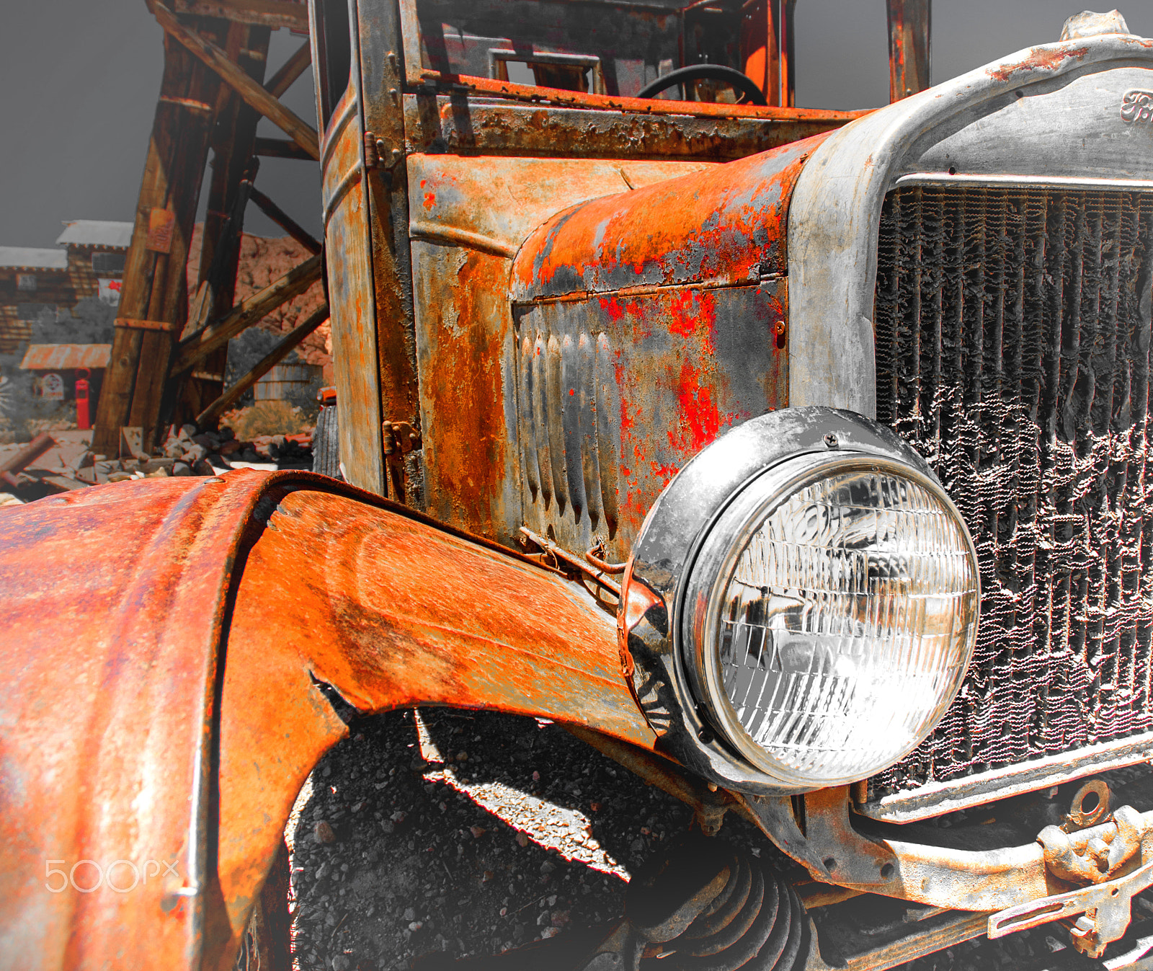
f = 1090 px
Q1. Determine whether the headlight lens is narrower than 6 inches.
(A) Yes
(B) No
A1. (B) No

